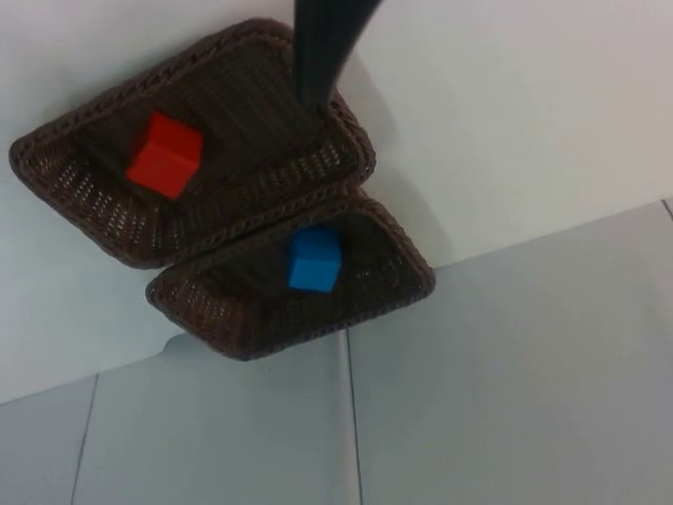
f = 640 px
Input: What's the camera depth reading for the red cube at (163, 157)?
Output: 57.5 cm
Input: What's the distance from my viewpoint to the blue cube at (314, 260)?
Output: 68.5 cm
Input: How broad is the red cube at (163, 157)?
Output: 5.3 cm
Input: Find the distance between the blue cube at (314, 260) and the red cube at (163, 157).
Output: 19.6 cm
